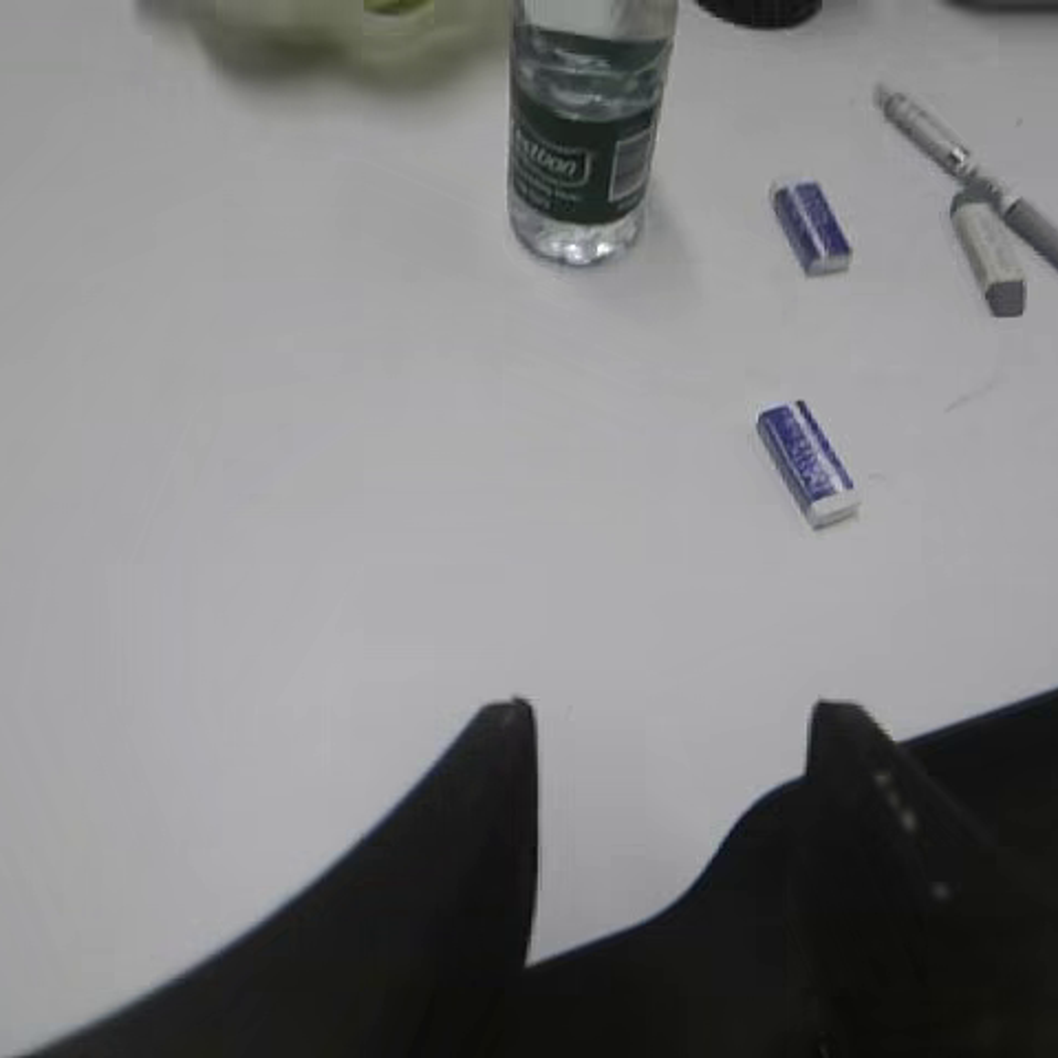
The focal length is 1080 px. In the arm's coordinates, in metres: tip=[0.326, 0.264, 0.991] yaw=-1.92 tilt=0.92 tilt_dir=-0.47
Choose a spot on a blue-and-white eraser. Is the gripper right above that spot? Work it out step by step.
Blue-and-white eraser: pixel (825, 490)
Going straight down, the gripper lands at: (534, 1002)
Error right in the image ≈ 0.098 m
Error up in the image ≈ 0.174 m
Image right, in the arm's axes = (cos(yaw), sin(yaw)) = (cos(-1.92), sin(-1.92)) = (-0.342, -0.940)
Image up, in the arm's axes = (-sin(yaw), cos(yaw)) = (0.940, -0.342)
Move = error right × image right + error up × image up = 0.098 × (-0.342, -0.940) + 0.174 × (0.940, -0.342) = (0.130, -0.152) m
Goal = tip + move = (0.326, 0.264) + (0.130, -0.152) = (0.456, 0.112) m
Length of the move = √(0.130² + (-0.152)²) = 0.200 m
Lined up (within 0.02 m)? 0.200 ≥ 0.02, so no
